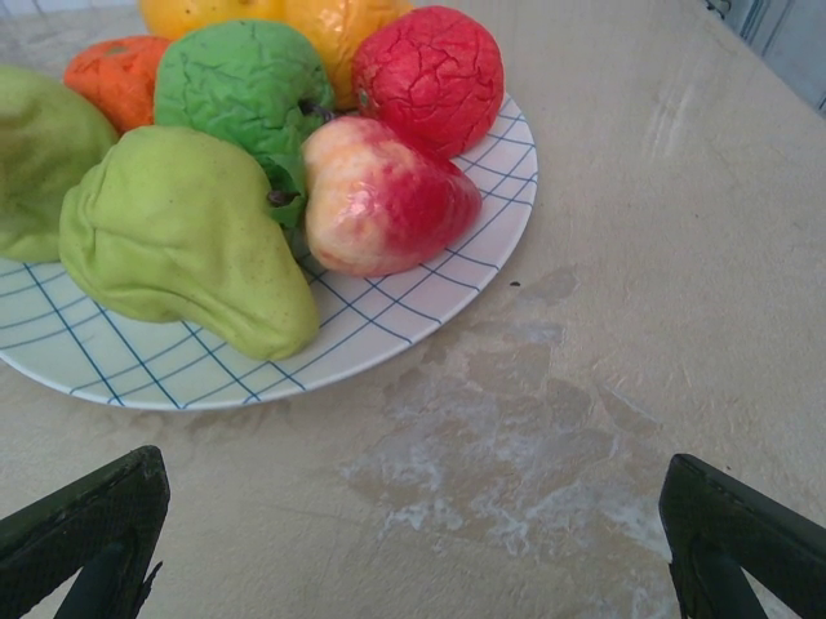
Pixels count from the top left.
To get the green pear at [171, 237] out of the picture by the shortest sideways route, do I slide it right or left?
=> left
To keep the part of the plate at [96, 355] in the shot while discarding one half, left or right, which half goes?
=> right
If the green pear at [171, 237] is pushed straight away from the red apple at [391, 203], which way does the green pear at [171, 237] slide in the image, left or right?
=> left
